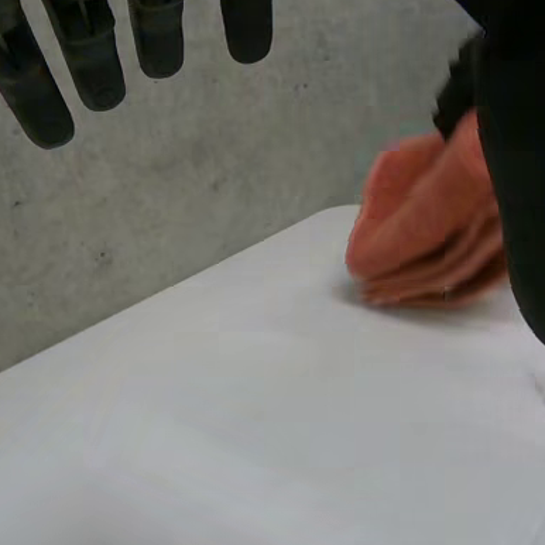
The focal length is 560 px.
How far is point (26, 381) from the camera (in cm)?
56.8
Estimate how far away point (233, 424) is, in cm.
40.4
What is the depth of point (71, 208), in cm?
65.3
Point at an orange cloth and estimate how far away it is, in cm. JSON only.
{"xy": [425, 242], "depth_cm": 48.5}
